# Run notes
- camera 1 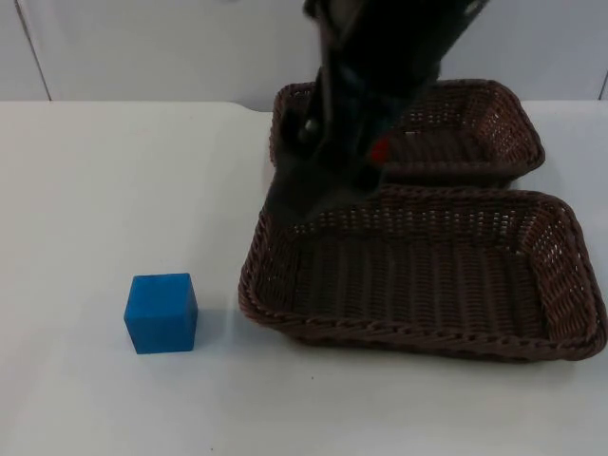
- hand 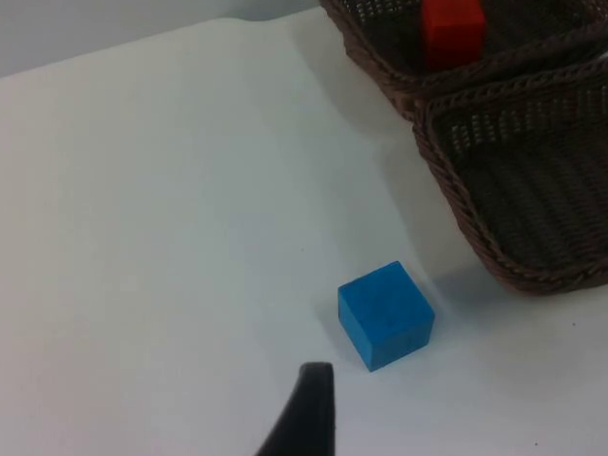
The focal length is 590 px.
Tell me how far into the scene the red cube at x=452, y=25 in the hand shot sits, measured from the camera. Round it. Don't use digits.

fifty-four centimetres

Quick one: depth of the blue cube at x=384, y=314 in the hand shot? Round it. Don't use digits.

forty centimetres

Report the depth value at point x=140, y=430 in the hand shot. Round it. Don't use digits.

forty-one centimetres

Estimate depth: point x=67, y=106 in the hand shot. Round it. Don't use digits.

sixty-one centimetres

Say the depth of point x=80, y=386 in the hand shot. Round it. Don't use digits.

forty-three centimetres

